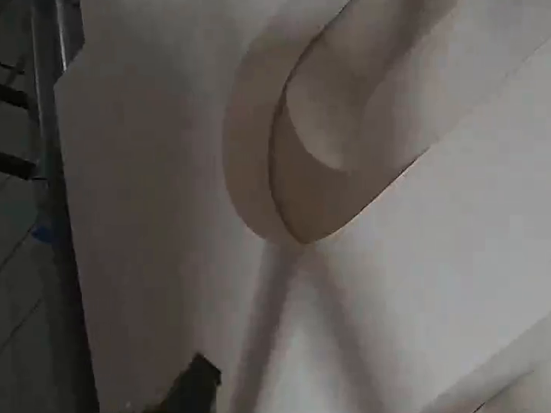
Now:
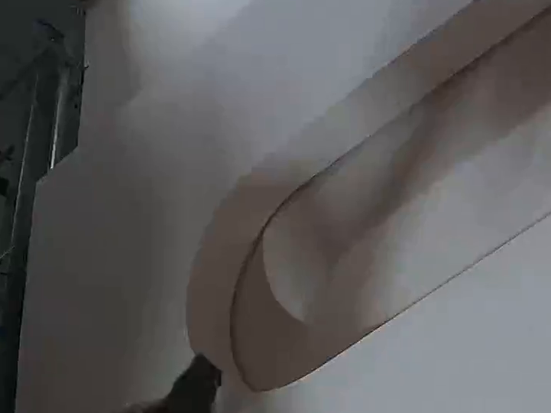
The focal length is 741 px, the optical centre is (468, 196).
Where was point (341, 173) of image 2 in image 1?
[352, 18]
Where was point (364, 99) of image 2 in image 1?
out of view
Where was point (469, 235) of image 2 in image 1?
[490, 59]
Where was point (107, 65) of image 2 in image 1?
out of view
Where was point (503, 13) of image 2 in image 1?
out of view
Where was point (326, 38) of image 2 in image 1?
out of view
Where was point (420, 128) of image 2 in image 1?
out of view
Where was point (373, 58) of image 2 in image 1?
out of view
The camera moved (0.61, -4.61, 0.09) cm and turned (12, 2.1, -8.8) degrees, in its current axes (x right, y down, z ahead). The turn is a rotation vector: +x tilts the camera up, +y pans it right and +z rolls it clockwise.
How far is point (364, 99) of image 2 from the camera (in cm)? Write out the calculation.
Match in image 1: out of view, so can't triangulate
Estimated depth ~ 221.0 cm
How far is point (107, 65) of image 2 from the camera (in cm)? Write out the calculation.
Match in image 1: out of view, so can't triangulate
Estimated depth ~ 370.2 cm
